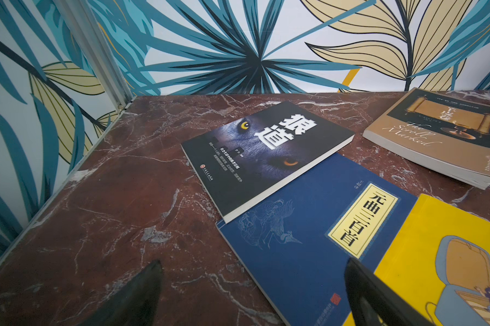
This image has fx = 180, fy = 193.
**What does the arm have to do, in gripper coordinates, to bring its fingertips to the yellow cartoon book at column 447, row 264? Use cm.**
16.9 cm right / 5.8 cm down / 4.2 cm forward

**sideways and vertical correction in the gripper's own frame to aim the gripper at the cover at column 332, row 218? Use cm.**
8.3 cm right / 4.7 cm down

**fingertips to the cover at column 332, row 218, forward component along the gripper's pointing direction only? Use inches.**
3.3 in

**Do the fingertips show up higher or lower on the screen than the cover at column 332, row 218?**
lower

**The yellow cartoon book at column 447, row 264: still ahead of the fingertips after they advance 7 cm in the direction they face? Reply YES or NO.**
NO

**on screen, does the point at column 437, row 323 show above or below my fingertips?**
below

